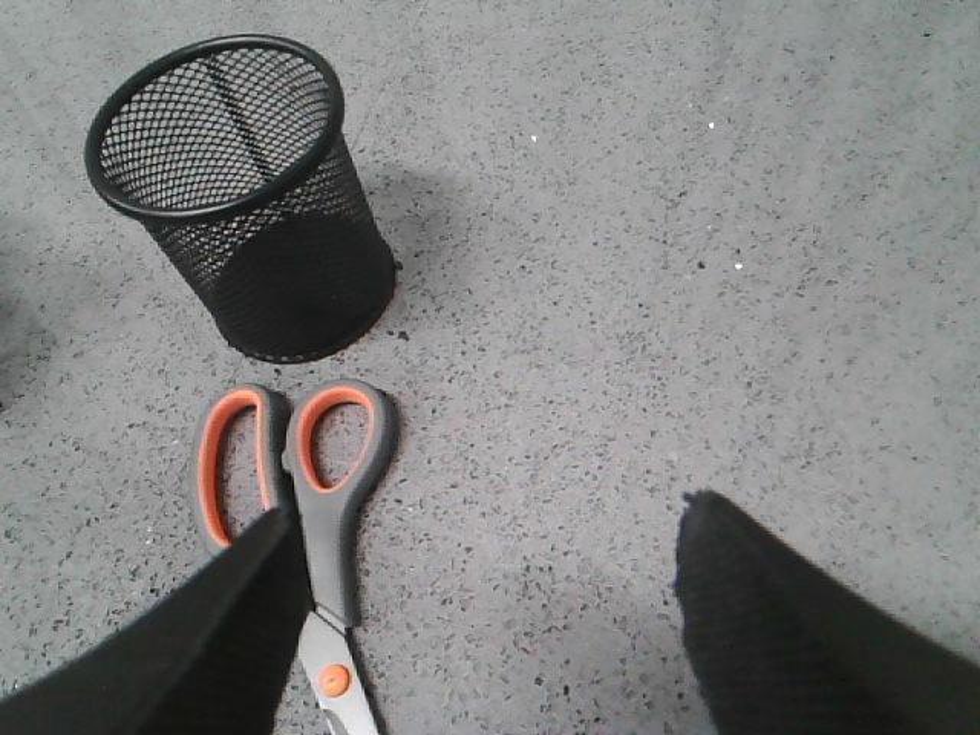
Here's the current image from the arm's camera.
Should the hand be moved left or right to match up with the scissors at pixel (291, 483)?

Left.

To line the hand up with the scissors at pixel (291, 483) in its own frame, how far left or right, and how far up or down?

Left 7.5 centimetres, then down 7.4 centimetres.

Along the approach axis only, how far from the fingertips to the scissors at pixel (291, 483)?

~14.9 centimetres.

